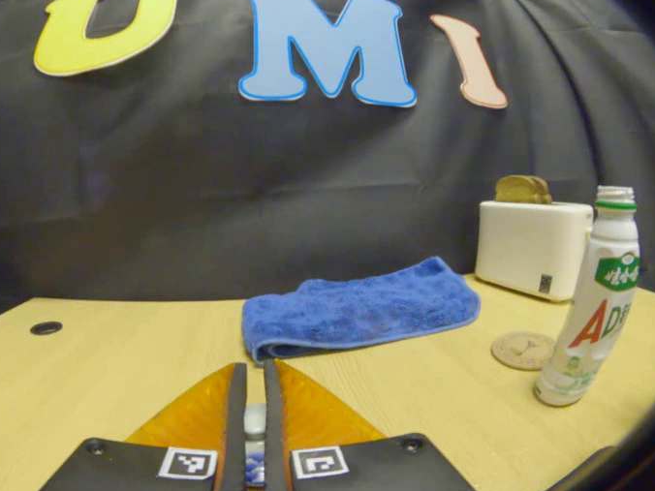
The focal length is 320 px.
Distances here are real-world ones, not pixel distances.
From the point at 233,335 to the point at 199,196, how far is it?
0.248 metres

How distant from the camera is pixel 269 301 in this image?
441mm

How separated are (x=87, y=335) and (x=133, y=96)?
431 mm

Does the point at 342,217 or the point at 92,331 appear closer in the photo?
the point at 92,331

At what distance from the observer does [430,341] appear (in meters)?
0.369

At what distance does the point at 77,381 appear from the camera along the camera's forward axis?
22.2cm

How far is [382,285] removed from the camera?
1.703 feet

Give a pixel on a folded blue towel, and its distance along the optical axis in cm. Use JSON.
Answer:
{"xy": [356, 317], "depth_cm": 39.7}

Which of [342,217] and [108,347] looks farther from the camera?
[342,217]

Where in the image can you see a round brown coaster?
[522,350]

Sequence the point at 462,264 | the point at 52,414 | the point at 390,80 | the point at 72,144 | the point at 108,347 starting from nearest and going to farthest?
the point at 52,414 < the point at 108,347 < the point at 72,144 < the point at 390,80 < the point at 462,264

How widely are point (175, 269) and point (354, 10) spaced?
0.669 metres

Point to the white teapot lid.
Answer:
[254, 420]

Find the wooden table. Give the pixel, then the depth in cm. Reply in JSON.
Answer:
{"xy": [35, 380], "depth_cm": 19.3}

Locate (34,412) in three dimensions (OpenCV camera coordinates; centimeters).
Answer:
(-24.7, 18.6, 14.6)

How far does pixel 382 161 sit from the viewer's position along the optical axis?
1.766 ft

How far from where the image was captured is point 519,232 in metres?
0.477

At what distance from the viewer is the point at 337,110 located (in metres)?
0.493

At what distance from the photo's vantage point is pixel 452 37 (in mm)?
536

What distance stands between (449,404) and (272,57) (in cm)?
59.0

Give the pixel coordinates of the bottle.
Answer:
(588, 303)

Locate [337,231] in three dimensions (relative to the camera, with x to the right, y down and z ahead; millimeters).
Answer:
(18, -26, 542)
